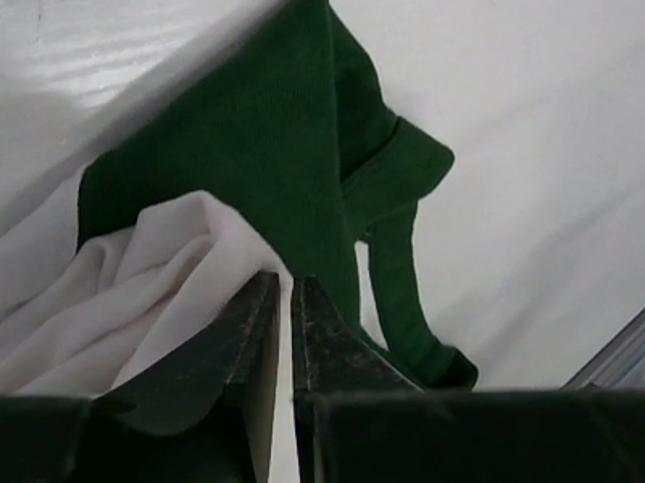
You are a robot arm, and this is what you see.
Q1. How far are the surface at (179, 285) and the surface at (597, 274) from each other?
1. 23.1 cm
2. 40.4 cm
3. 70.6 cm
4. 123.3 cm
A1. 2

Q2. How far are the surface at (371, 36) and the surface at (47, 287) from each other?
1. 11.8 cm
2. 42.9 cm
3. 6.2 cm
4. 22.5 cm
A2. 1

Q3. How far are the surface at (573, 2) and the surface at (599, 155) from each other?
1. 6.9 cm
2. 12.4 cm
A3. 2

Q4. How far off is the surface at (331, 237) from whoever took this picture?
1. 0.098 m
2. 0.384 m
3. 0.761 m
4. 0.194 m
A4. 4

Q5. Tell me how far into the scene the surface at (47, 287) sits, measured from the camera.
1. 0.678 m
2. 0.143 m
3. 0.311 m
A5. 2

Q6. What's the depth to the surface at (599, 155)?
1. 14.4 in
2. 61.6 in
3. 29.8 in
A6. 1

